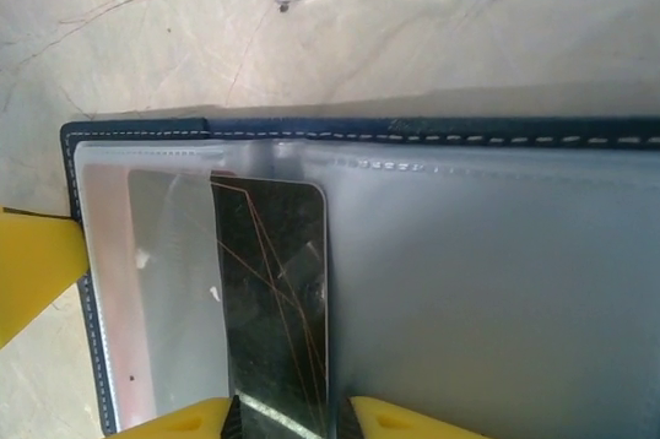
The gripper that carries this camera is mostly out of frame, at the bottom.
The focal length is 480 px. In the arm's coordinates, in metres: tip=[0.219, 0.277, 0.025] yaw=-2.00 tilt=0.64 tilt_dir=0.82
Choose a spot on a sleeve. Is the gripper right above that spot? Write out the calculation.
Sleeve: pixel (158, 313)
Where the gripper would land: (320, 394)
Offset right in the picture ≈ -0.055 m
Offset up in the picture ≈ 0.003 m
Picture right, in the arm's axes = (cos(yaw), sin(yaw)) = (cos(-2.00), sin(-2.00)) = (-0.416, -0.909)
Picture up, in the arm's axes = (-sin(yaw), cos(yaw)) = (0.909, -0.416)
Move = offset right × picture right + offset up × picture up = -0.055 × (-0.416, -0.909) + 0.003 × (0.909, -0.416) = (0.026, 0.049) m
New position = tip + move = (0.219, 0.277) + (0.026, 0.049) = (0.245, 0.326) m
Distance to move = √(0.026² + 0.049²) = 0.055 m
Lined up (within 0.02 m)? 0.055 ≥ 0.02, so no
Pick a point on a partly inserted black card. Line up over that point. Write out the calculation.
Partly inserted black card: pixel (277, 276)
Where the gripper would land: (320, 394)
Offset right in the picture ≈ -0.011 m
Offset up in the picture ≈ 0.025 m
Picture right, in the arm's axes = (cos(yaw), sin(yaw)) = (cos(-2.00), sin(-2.00)) = (-0.416, -0.909)
Picture up, in the arm's axes = (-sin(yaw), cos(yaw)) = (0.909, -0.416)
Move = offset right × picture right + offset up × picture up = -0.011 × (-0.416, -0.909) + 0.025 × (0.909, -0.416) = (0.027, 0.000) m
New position = tip + move = (0.219, 0.277) + (0.027, 0.000) = (0.246, 0.277) m
Distance to move = √(0.027² + 0.000²) = 0.027 m
Lined up already (within 0.02 m)? 0.027 ≥ 0.02, so no
